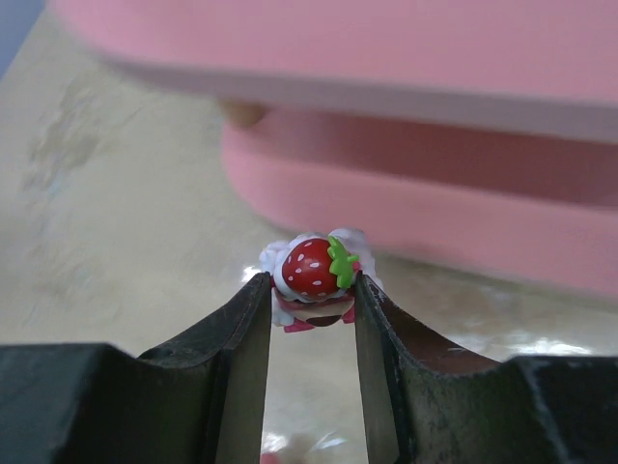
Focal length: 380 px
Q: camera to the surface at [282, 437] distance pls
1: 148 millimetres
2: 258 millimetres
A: 2
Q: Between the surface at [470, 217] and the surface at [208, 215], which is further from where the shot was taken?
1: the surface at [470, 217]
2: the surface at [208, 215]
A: 2
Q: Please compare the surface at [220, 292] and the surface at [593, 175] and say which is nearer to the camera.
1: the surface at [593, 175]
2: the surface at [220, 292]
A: 1
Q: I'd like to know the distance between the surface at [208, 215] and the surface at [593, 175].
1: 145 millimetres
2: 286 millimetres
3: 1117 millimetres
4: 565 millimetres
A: 2
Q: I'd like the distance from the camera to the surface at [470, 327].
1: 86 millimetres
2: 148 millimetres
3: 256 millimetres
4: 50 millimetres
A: 3
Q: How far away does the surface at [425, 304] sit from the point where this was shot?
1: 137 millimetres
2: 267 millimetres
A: 2
